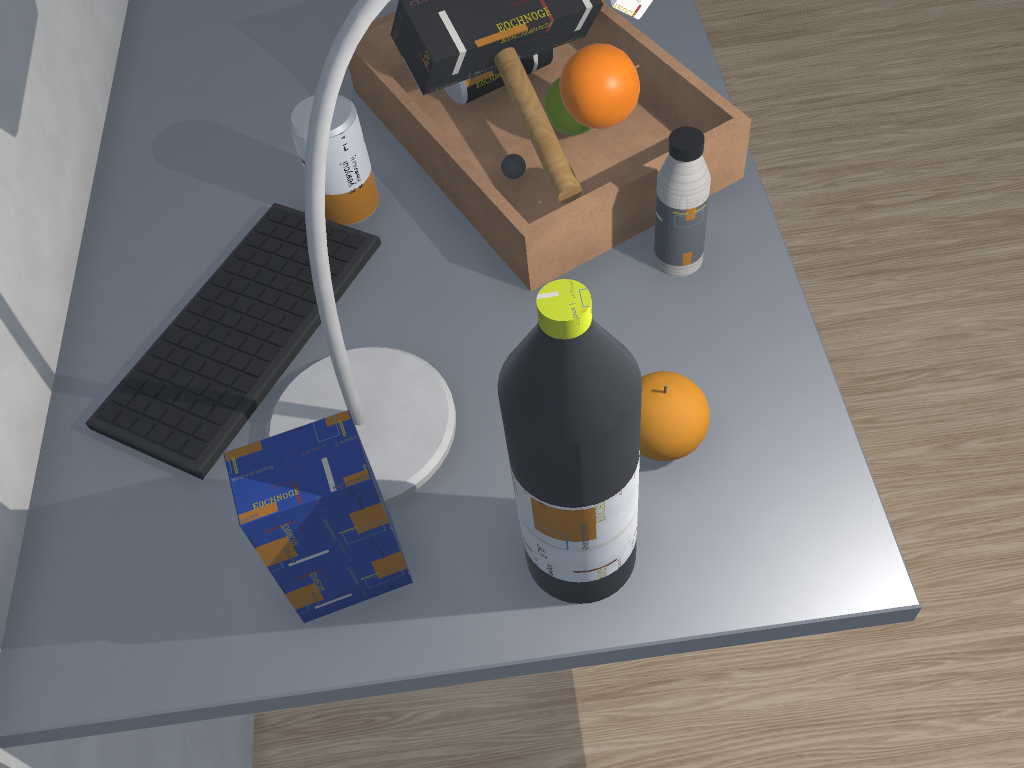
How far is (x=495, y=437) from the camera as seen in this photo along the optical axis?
0.867m

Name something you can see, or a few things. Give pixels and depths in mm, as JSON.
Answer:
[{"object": "keyboard", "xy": [229, 344], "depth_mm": 932}, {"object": "box", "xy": [317, 516], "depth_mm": 672}]

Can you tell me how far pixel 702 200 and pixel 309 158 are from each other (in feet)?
1.268

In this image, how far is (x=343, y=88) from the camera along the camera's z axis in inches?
45.88

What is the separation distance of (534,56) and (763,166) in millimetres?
983

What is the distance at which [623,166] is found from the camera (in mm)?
1045

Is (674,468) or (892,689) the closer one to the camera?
(674,468)

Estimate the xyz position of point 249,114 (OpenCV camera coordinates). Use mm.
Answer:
(-303, -311, 1152)

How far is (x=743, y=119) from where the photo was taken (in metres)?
0.965

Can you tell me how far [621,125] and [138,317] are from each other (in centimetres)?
54.1

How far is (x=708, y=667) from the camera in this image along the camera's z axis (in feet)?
4.593

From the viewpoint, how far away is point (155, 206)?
1.075 m

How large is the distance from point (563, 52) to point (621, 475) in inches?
27.20

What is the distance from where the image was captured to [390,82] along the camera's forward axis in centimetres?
104.4

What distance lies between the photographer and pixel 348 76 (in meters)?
1.178

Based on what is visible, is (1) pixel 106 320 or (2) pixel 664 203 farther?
(1) pixel 106 320

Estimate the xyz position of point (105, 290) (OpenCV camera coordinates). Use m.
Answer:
(-0.411, -0.094, 1.009)

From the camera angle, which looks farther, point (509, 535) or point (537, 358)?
point (509, 535)
